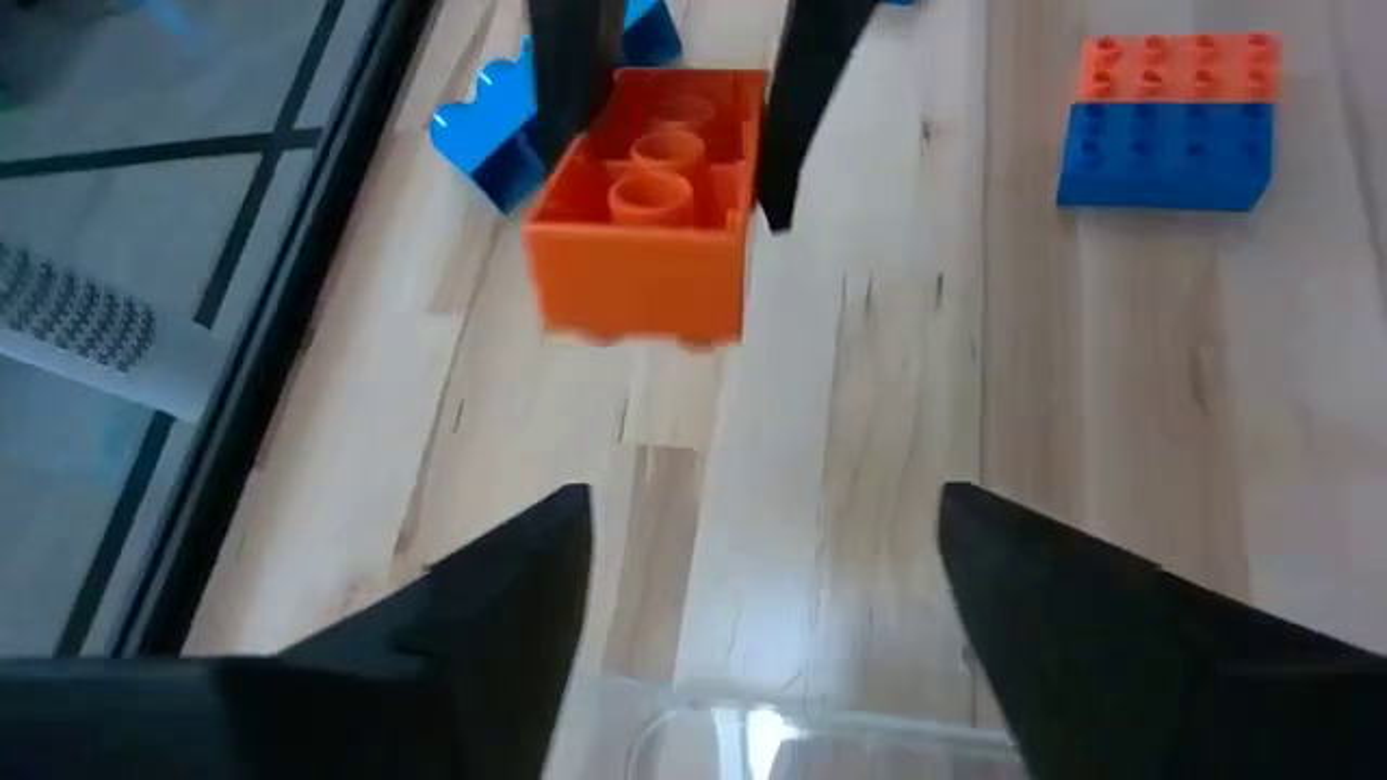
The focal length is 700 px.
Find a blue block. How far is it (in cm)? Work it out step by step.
Pixel: (1158, 154)
Opposite edges: (1165, 207), (1167, 106)
Size in pixels = sqrt((1167 - 1165)^2 + (207 - 106)^2) = 101 px
Actual size ≈ 3.5 cm
Distance from the camera = focal length * actual size / size in pixels = 700 * 3.5 / 101 = 24.3 cm
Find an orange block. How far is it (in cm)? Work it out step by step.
Pixel: (638, 224)
Opposite edges: (541, 193), (751, 213)
Size in pixels = sqrt((751 - 541)^2 + (213 - 193)^2) = 211 px
Actual size ≈ 3.2 cm
Distance from the camera = focal length * actual size / size in pixels = 700 * 3.2 / 211 = 10.6 cm
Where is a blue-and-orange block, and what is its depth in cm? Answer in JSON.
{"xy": [1173, 115], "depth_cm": 24.6}
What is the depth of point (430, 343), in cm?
33.1
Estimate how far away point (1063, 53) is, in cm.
29.5
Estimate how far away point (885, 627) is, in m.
0.231
